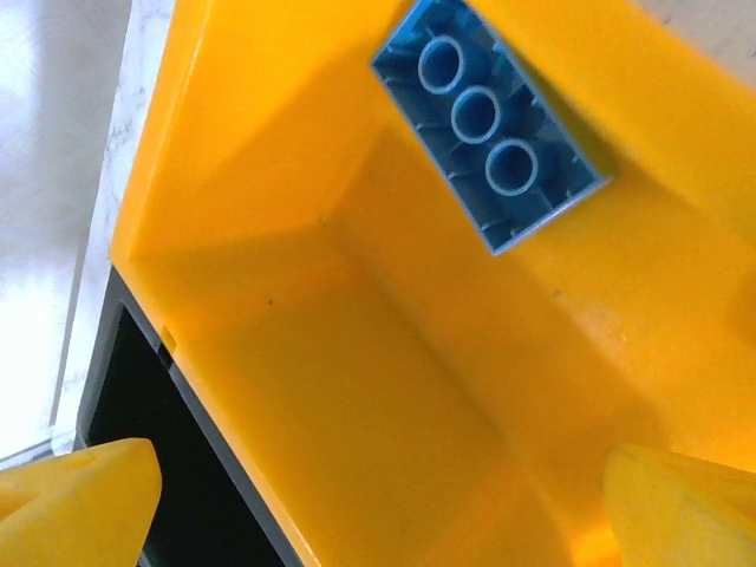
<question>What direction should the gripper shift laterally to get farther from the blue brick at pixel [490, 124]?</question>
<answer>left</answer>
<question>Is the yellow-orange bin at pixel [297, 356] more than 0.04 m from where the gripper's forward line would pass?</question>
<answer>No.</answer>
<question>If the blue brick at pixel [490, 124] were slid to the yellow-orange bin at pixel [297, 356], which way would it move in the image, down or up?</question>
<answer>down</answer>
<question>If the gripper travels 0.027 m the way it's pointing, do its fingertips stop short of the point level with the yellow-orange bin at pixel [297, 356]?</question>
<answer>Yes.</answer>
